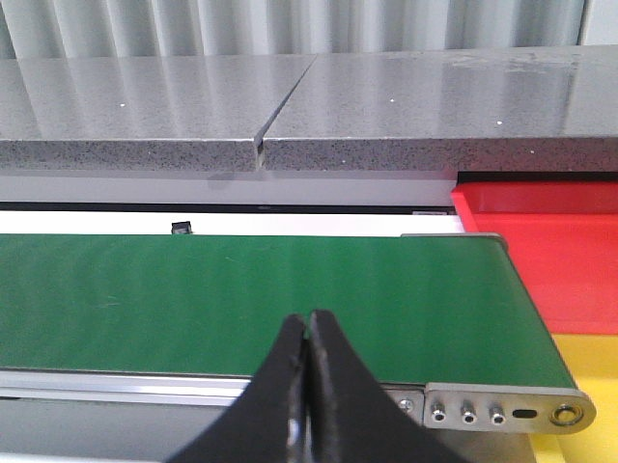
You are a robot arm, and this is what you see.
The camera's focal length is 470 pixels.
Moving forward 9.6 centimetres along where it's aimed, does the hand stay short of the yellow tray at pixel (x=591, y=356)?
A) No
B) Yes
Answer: B)
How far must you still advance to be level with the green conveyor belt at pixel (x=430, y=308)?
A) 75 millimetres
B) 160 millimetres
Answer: B)
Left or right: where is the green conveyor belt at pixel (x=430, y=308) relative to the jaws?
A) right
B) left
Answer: A)
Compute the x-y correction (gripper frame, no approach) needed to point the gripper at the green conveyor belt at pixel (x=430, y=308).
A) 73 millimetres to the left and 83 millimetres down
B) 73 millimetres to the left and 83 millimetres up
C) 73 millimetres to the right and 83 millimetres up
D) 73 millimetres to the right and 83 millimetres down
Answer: D)
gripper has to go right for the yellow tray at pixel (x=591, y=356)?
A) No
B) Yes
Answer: B)
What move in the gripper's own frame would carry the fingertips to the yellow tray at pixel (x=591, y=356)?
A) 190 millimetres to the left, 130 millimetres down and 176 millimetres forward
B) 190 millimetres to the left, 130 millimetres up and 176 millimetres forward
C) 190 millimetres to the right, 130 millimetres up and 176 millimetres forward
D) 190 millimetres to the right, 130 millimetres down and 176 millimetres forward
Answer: D)
